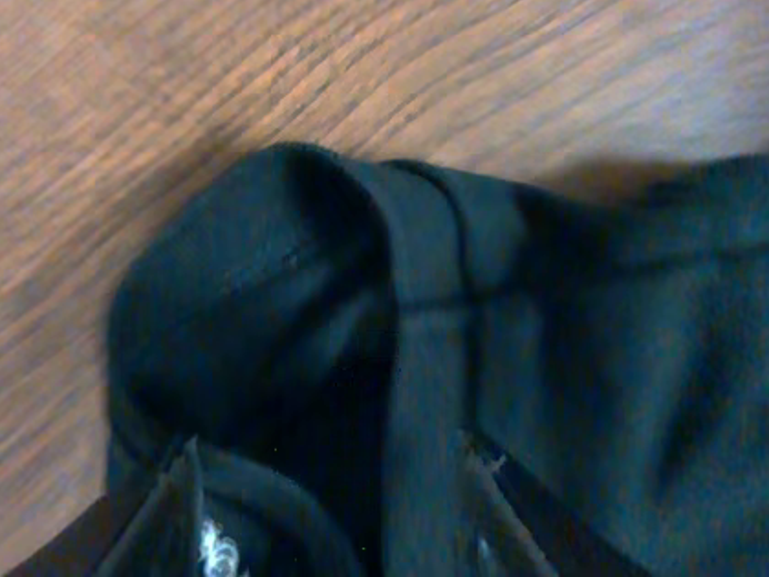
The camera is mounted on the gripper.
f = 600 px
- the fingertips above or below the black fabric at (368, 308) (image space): below
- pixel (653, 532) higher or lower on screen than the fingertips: lower
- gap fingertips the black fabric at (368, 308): 3 cm
